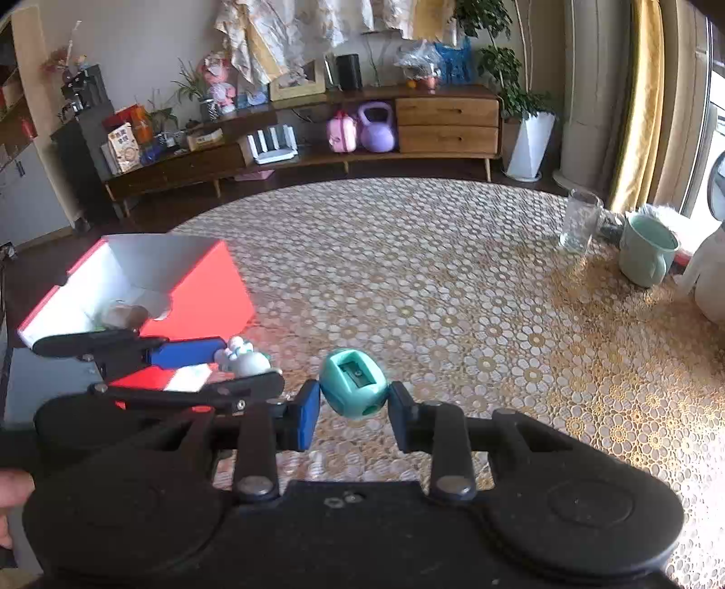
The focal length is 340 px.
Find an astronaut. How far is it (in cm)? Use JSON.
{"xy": [242, 357], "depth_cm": 20.7}
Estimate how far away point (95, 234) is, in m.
1.964
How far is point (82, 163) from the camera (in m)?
1.658
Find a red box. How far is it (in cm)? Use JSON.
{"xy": [199, 285], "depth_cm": 30.2}
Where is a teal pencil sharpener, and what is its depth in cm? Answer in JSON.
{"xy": [354, 383], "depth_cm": 14.1}
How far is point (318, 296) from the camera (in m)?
0.407
